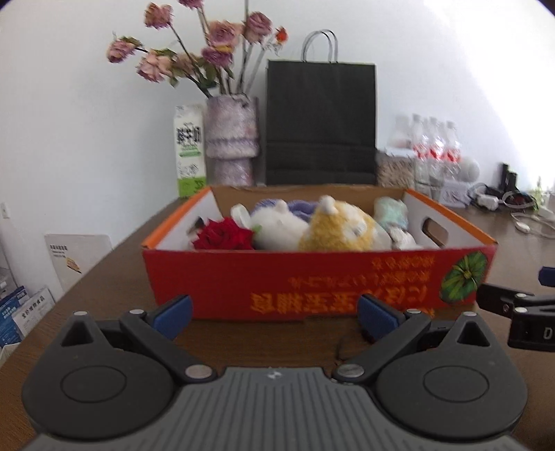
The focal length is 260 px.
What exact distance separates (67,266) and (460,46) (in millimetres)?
1717

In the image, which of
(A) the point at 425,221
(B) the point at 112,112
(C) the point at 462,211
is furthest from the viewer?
(B) the point at 112,112

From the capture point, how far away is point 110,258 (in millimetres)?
325

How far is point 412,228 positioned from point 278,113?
379 millimetres

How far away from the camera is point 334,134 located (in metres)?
0.551

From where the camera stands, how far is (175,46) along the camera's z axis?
0.561 m

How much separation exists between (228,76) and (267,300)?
1.607 feet

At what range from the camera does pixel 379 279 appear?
0.636 feet

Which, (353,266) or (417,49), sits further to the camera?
(417,49)

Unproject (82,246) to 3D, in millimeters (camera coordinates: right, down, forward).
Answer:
(-766, 57, 818)

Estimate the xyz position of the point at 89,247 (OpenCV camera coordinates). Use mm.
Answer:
(-720, 61, 818)

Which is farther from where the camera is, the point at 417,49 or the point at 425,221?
the point at 417,49

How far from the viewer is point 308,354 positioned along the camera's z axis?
0.183 meters

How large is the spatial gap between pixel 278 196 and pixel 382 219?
0.163m

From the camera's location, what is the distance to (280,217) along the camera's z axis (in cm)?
25.4

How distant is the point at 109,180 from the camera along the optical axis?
722 millimetres

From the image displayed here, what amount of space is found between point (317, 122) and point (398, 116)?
0.273 metres

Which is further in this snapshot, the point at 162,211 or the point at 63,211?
the point at 63,211

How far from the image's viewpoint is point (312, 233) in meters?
0.204

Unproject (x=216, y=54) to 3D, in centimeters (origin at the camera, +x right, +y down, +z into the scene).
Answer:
(-11.5, -34.9, 41.4)

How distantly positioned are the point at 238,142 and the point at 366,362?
0.561m

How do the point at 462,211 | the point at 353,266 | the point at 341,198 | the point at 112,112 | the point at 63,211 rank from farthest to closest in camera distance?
the point at 63,211 → the point at 112,112 → the point at 462,211 → the point at 341,198 → the point at 353,266

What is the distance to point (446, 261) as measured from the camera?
0.188 metres
